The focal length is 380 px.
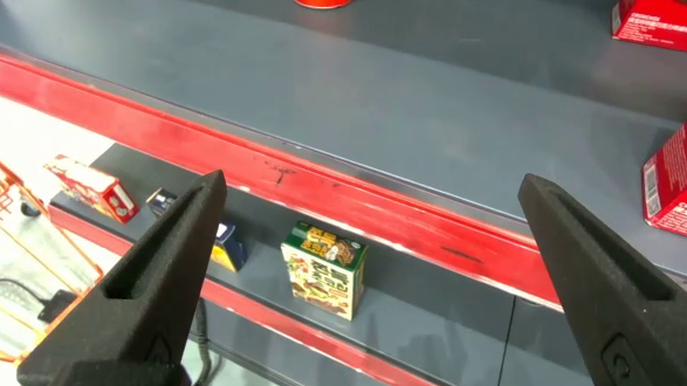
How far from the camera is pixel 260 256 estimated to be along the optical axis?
0.664 metres

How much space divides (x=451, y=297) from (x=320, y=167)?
0.430m

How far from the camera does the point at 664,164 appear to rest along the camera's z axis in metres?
0.240

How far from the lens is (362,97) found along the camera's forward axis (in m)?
0.312

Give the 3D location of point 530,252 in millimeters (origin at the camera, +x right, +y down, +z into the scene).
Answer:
(121, 38, 238)

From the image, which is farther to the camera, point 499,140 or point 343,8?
point 343,8

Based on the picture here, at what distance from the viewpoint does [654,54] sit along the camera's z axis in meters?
0.349

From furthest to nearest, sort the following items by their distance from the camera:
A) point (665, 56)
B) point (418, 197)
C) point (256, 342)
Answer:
1. point (256, 342)
2. point (665, 56)
3. point (418, 197)

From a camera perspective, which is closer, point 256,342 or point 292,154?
point 292,154

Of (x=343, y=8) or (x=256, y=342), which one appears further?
(x=256, y=342)

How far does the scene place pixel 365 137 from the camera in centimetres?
28.6

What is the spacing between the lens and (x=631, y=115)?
301 mm

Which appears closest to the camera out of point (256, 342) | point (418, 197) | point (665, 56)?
point (418, 197)

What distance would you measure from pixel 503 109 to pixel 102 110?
328mm

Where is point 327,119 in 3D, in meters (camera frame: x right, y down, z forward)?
(-0.011, -0.057, 0.297)

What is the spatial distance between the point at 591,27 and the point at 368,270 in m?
0.451

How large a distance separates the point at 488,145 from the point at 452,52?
0.119 meters

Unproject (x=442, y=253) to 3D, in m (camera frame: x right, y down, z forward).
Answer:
(0.072, 0.043, 0.266)

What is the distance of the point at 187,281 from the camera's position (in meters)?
0.092

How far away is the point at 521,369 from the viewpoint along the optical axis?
54.0cm

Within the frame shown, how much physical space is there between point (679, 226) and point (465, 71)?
0.636 feet

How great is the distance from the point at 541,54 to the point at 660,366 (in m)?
0.351

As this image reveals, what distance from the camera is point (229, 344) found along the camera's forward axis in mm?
916
